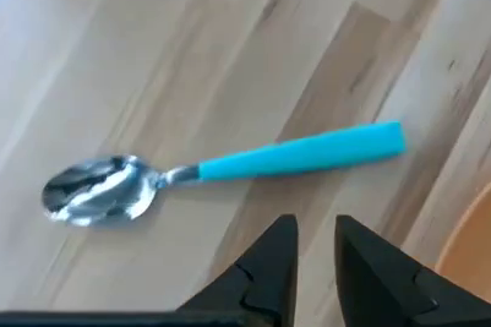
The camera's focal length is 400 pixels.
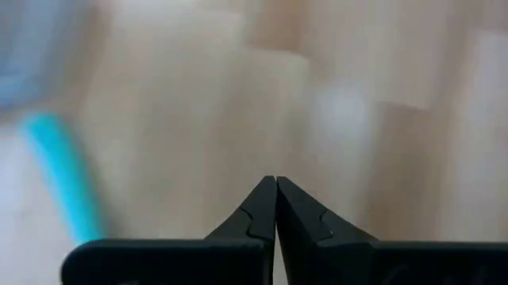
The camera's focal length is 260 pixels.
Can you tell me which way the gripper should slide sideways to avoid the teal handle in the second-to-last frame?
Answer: left
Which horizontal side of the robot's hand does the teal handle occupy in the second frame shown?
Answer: left
